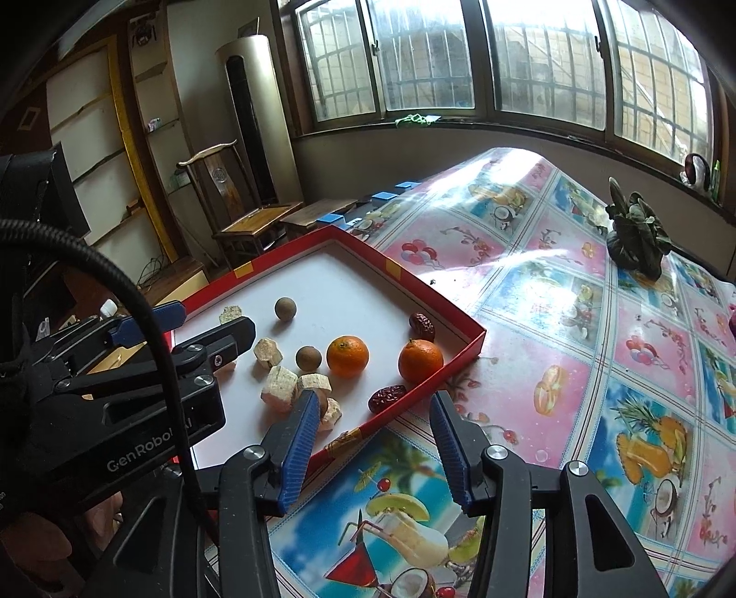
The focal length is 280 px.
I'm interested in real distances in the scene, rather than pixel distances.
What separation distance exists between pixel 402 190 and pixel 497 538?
1.863ft

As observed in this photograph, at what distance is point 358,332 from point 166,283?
5.790ft

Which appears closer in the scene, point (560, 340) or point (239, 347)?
point (239, 347)

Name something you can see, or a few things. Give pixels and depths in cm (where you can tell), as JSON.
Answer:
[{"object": "red-rimmed tray", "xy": [368, 255], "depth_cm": 32.5}, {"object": "glossy fruit-print cloth", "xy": [598, 368], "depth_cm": 19.6}, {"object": "dark leafy ornament", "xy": [637, 239]}]

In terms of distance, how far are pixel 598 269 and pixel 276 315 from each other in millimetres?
422

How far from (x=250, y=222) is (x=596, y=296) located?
1.602 meters

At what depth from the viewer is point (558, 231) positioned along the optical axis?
1.184 ft

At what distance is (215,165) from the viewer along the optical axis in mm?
1279

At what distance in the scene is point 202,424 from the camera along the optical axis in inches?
3.17

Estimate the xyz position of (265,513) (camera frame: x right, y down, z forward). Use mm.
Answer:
(-29, 51, 62)

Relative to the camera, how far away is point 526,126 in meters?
0.904

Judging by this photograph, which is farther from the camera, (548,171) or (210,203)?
(210,203)

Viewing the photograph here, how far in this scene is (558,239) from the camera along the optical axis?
354mm

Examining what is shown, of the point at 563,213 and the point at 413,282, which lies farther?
the point at 563,213

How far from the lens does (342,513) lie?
0.156 m

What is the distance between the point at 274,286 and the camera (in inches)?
12.97

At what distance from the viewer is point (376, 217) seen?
401 mm

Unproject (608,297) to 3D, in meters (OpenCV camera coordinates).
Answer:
(0.292, -0.036, 0.256)
